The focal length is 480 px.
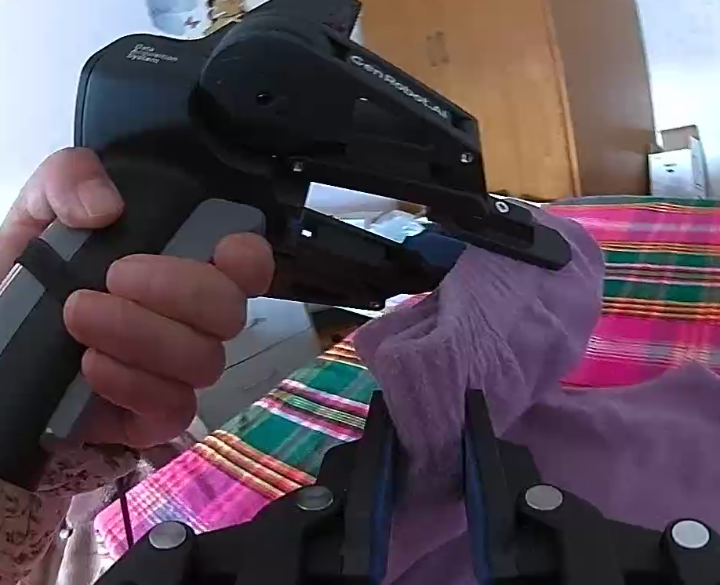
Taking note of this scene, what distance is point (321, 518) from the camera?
7.7 centimetres

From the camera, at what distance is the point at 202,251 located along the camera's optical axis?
0.440 ft

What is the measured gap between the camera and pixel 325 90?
130 millimetres

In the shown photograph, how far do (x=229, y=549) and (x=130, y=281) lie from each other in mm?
74

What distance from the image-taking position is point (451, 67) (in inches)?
51.48

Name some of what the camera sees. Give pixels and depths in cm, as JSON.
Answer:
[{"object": "wooden wardrobe", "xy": [496, 41], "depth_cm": 113.0}]

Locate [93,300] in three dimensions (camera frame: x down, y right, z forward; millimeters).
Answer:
(3, -70, 113)

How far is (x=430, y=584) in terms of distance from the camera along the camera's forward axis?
0.204 m

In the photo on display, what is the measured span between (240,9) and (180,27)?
0.711 feet

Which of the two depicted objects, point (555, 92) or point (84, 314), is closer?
point (84, 314)

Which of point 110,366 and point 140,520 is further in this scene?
point 140,520

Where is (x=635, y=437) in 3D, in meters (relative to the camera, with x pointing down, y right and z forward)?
(0.086, 0.155, 0.235)

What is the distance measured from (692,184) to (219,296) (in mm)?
1544

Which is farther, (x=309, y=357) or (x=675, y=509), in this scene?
(x=309, y=357)

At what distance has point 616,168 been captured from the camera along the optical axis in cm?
124.2

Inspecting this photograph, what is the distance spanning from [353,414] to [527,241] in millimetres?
238

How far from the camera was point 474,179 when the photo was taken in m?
0.155

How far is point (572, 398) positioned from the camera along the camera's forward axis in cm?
28.4
